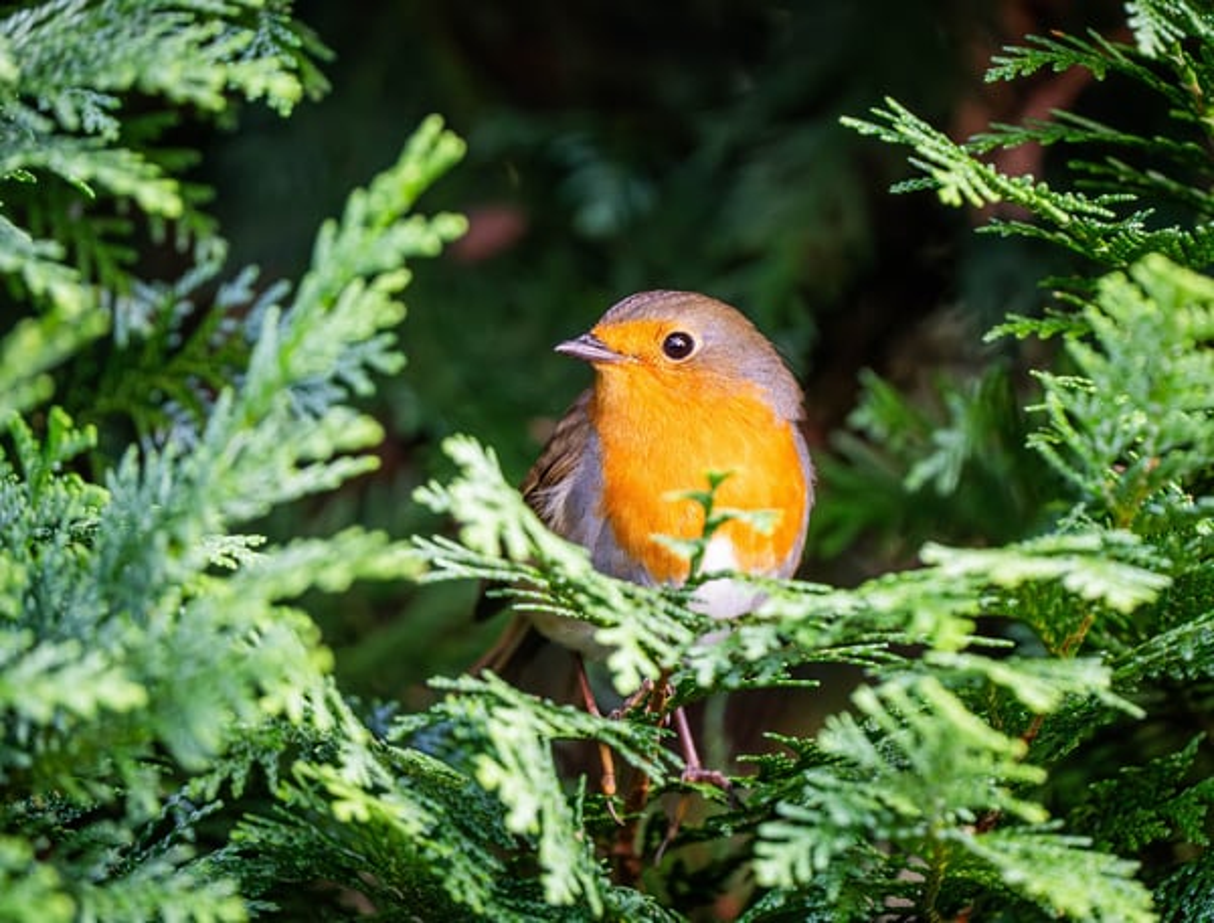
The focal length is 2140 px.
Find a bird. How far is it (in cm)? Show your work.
Position in the image: (664, 456)
Edge pixels: (591, 707), (717, 302)
Size in pixels = √((717 − 591)² + (707 − 302)²) = 424 px
Physical size ≈ 8.5 cm
Distance = focal length × physical size / size in pixels = 2140 × 8.5 / 424 = 42.9 cm
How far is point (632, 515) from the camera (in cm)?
41.2
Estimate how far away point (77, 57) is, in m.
0.285
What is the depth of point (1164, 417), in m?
0.285
